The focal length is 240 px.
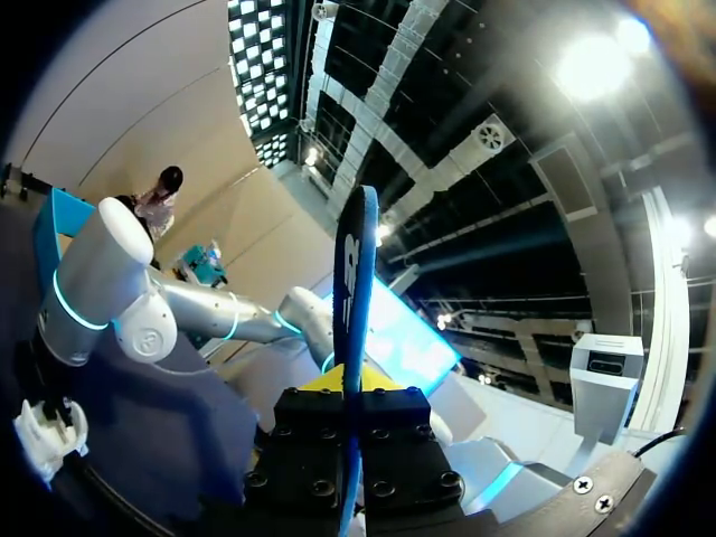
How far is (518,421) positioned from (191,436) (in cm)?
257.8

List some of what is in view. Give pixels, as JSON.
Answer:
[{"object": "insole", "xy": [355, 281]}]

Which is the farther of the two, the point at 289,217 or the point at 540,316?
the point at 540,316

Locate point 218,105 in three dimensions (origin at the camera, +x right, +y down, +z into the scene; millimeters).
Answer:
(-1277, -1568, 1502)

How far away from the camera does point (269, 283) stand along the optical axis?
2171 millimetres

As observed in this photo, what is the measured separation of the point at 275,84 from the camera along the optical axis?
15.419 feet

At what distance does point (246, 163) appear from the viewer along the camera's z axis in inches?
93.65

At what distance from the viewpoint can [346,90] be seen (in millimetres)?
4332

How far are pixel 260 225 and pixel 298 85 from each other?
5.580m

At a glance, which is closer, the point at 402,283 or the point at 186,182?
the point at 186,182

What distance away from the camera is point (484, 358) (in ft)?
22.920

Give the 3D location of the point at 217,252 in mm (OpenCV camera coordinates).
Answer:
(-1191, -188, 1785)

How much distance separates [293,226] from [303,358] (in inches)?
51.93

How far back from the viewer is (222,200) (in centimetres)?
231.6

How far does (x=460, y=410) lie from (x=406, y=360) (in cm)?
126.3

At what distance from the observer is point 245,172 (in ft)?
8.111

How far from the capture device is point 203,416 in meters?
0.541

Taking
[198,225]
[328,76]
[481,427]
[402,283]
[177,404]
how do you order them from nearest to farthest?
[177,404]
[481,427]
[198,225]
[328,76]
[402,283]
